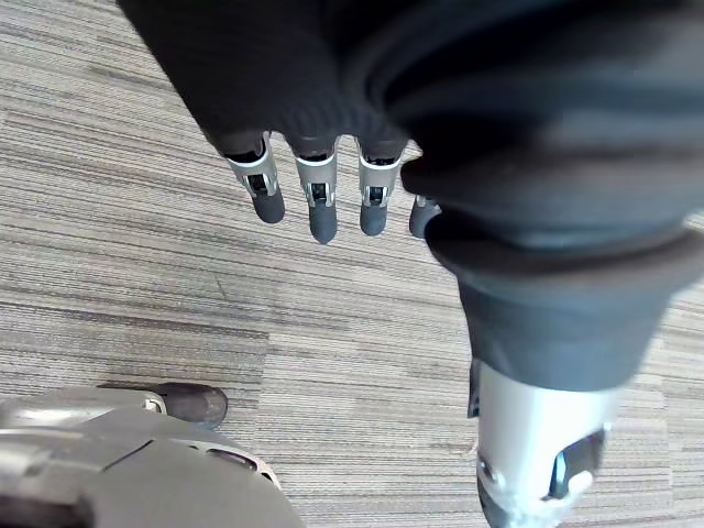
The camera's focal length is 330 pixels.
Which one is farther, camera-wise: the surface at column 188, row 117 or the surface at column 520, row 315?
The surface at column 188, row 117
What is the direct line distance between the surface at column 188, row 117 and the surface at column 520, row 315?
62.7 centimetres
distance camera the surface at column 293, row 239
55.6 centimetres
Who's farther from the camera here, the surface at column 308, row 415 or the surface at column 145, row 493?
The surface at column 308, row 415
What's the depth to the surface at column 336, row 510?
50.9 centimetres
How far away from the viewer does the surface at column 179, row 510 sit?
10.5 centimetres
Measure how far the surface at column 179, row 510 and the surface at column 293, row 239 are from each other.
47.4 centimetres
